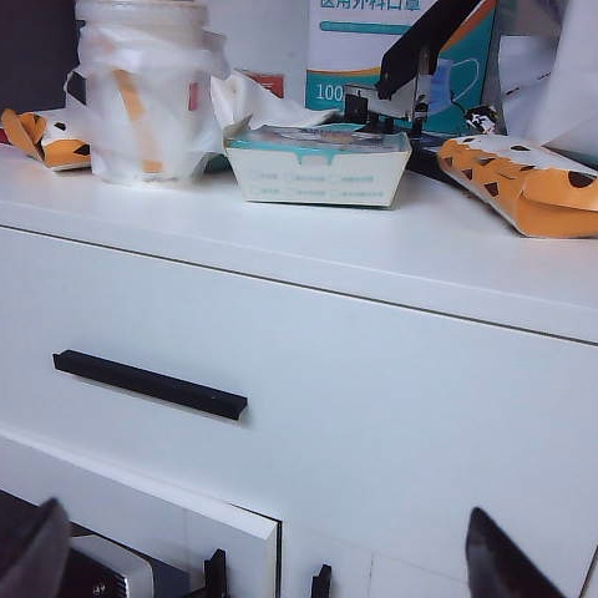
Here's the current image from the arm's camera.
Does the ray from the fingers go within 2 inches of the orange bag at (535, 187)? Reply YES or NO.
Answer: NO
My fingers vs the black drawer handle: how far apart, left to right (inches)?
Answer: left 4.3 inches
How much do the fingers need to go left or right to get in line with the wrapped jar (inches)?
Answer: left 4.6 inches
How big is the gap between the gripper tips and the box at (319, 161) (inches)?
Answer: 12.0 inches
Estimate depth: the wrapped jar. (Unit: inches)
Answer: 15.3 inches
